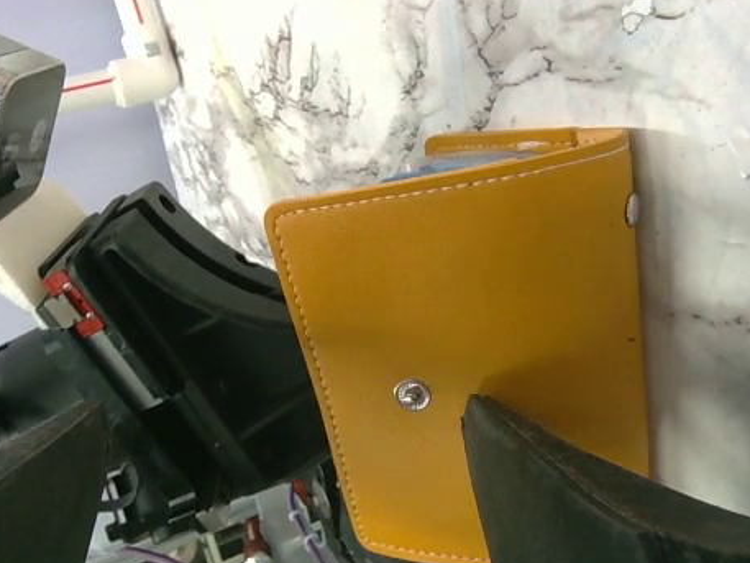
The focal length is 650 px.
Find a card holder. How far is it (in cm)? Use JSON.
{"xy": [483, 279], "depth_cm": 13.5}
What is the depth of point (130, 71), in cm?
46.7
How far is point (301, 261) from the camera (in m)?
0.151
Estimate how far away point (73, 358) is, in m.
0.182
